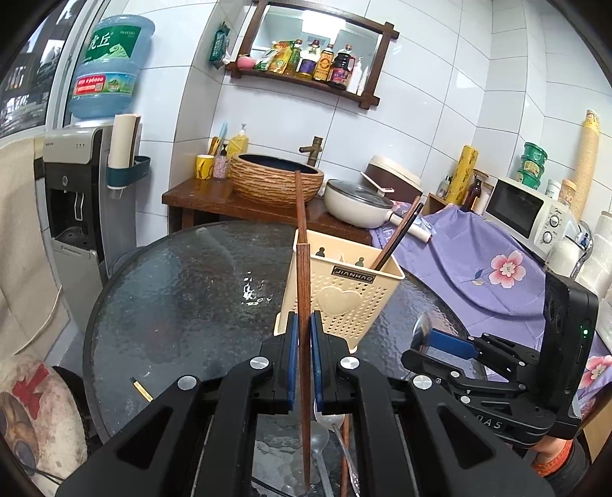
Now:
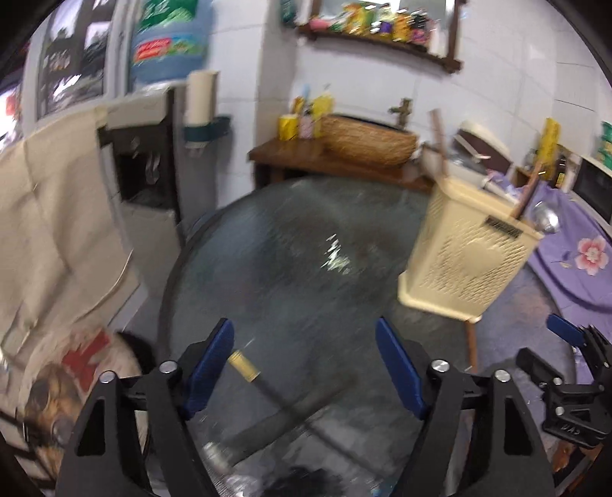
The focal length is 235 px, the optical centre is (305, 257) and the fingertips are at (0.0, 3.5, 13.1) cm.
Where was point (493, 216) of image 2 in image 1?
[340, 267]
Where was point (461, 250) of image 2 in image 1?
[316, 295]
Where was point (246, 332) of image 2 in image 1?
[151, 365]
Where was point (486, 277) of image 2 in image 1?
[349, 315]
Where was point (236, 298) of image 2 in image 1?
[149, 335]
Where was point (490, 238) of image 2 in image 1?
[342, 284]
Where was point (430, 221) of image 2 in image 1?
[289, 271]
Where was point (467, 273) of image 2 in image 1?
[327, 314]
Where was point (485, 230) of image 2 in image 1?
[335, 278]
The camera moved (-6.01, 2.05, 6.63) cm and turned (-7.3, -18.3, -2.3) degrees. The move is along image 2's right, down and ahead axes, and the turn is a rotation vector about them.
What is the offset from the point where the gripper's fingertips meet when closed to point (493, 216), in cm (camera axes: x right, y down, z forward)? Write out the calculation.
Same point in image 1: (340, 267)
Lens distortion: too large to triangulate
Depth by eye ≈ 17.4 cm
Right of the camera ≈ 18.5 cm
Down from the camera ≈ -4.0 cm
From the fingertips = (right, down, depth) − fingertips = (18.5, -4.0, 17.4) − (0.0, 3.5, 13.1) = (18.5, -7.5, 4.3) cm
Between the fingers? no
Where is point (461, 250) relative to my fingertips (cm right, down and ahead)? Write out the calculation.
Same point in image 1: (316, 295)
Lens distortion: too large to triangulate
Depth by eye ≈ 20.9 cm
Right of the camera ≈ 16.5 cm
Down from the camera ≈ -0.8 cm
From the fingertips = (right, down, depth) − fingertips = (16.5, -0.8, 20.9) − (0.0, 3.5, 13.1) = (16.5, -4.3, 7.8) cm
Between the fingers? no
